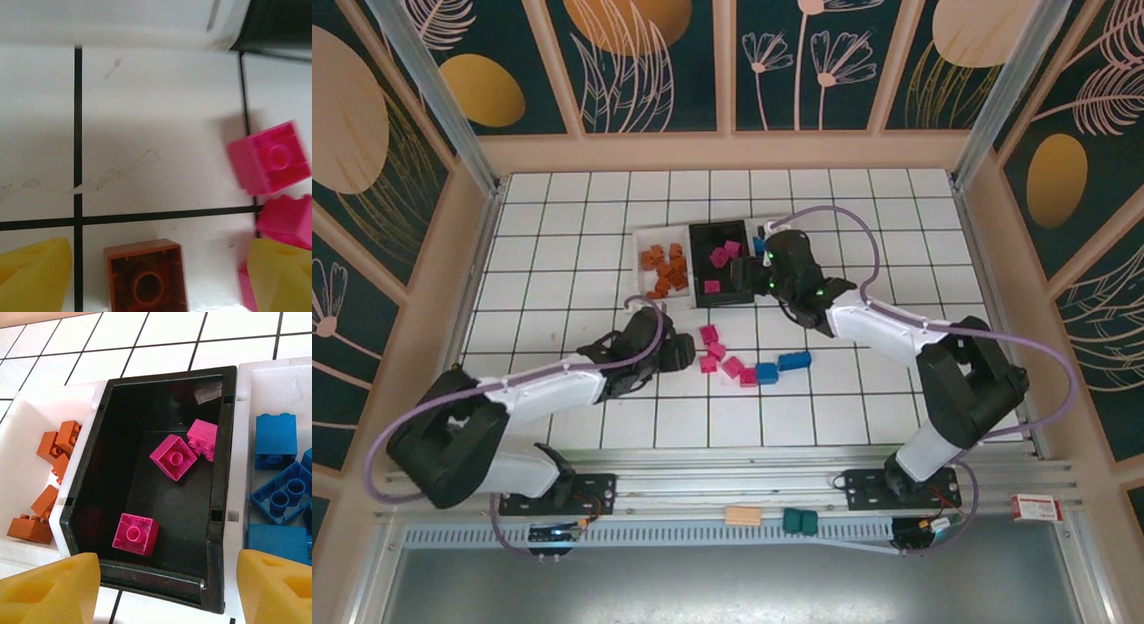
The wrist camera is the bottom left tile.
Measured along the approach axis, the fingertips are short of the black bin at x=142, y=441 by 0.207 m.
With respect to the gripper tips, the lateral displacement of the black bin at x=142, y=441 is 0.024 m to the left.
